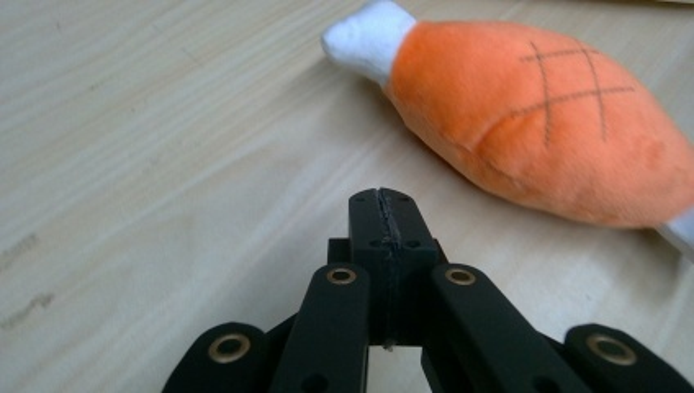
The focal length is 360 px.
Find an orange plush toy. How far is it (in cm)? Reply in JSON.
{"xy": [540, 118], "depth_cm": 12.6}
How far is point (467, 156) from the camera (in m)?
0.140
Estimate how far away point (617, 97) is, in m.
0.127
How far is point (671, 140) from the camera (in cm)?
12.7
